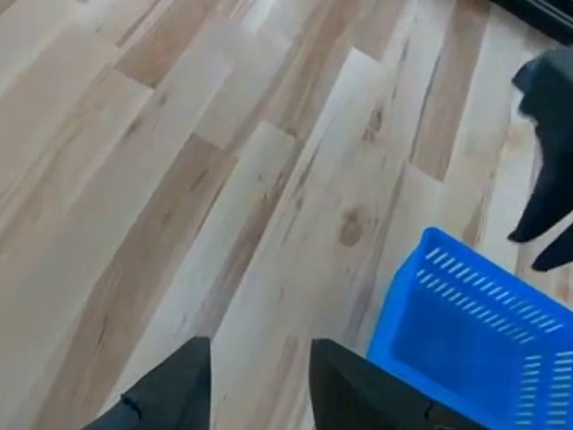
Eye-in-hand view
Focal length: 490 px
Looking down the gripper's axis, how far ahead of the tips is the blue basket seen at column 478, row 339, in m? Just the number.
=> 0.264
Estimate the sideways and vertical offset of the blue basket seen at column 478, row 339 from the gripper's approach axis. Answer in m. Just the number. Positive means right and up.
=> 0.198, -0.130
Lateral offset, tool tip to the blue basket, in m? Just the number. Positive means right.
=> 0.198
